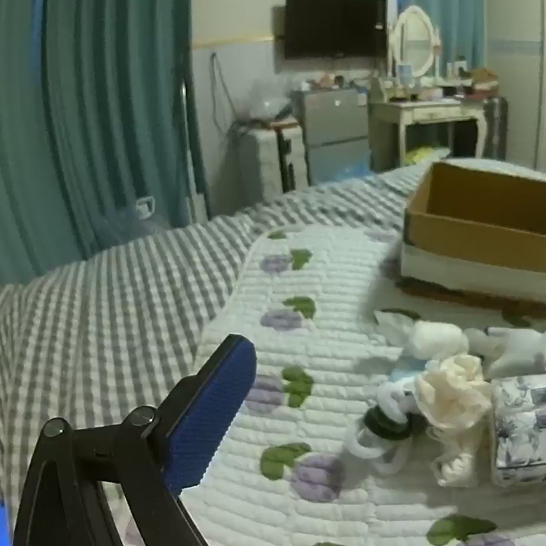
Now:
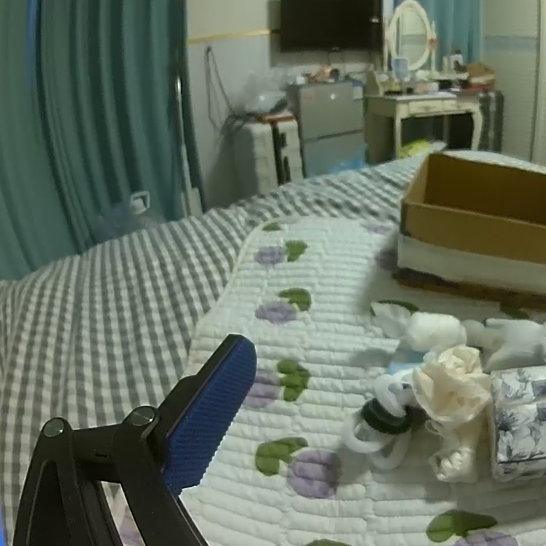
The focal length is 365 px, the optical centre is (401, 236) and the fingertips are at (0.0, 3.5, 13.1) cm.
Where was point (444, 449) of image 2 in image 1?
[445, 455]
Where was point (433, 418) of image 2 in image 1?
[434, 424]
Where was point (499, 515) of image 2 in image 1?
[498, 519]
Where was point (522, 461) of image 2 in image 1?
[521, 468]
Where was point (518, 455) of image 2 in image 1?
[517, 461]
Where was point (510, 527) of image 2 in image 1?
[510, 531]
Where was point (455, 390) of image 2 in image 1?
[456, 397]
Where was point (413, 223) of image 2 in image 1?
[416, 232]
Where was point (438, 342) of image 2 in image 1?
[441, 350]
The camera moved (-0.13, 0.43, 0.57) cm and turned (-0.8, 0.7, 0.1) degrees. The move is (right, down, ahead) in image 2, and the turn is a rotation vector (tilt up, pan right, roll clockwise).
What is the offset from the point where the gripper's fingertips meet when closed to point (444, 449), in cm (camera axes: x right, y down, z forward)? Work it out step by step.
Same point in image 1: (445, 455)
Lens distortion: too large to triangulate
Estimated depth ≈ 24.1 cm
Right of the camera ≈ 3.3 cm
Down from the camera ≈ 16.1 cm
From the fingertips = (right, down, depth) - fingertips = (3.3, 16.1, 24.1) - (0.0, 3.5, 13.1) = (3.3, 12.6, 11.0) cm
Between the fingers? no
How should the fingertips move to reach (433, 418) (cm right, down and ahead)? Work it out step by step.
Same point in image 1: (434, 424)
Lens distortion: too large to triangulate
Estimated depth ≈ 23.4 cm
Right of the camera ≈ 2.3 cm
Down from the camera ≈ 12.8 cm
From the fingertips = (right, down, depth) - fingertips = (2.3, 12.8, 23.4) - (0.0, 3.5, 13.1) = (2.3, 9.3, 10.3) cm
Between the fingers? no
